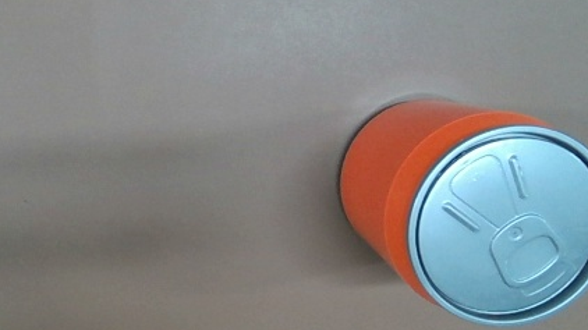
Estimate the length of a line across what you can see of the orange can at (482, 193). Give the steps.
True size ≈ 16.5 cm
Edge pixels: (427, 299), (525, 114)
Size in pixels = sqrt((525 - 427)^2 + (299 - 114)^2) = 209 px
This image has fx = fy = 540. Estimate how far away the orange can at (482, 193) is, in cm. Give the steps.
Distance from the camera = focal length * true size / size in pixels = 540 * 16.5 / 209 = 42.6 cm
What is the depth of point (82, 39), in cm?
57.9
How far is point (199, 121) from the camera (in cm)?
59.9
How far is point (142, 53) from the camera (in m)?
0.582
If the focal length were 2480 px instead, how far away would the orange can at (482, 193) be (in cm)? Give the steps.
Distance from the camera = focal length * true size / size in pixels = 2480 * 16.5 / 209 = 195.8 cm
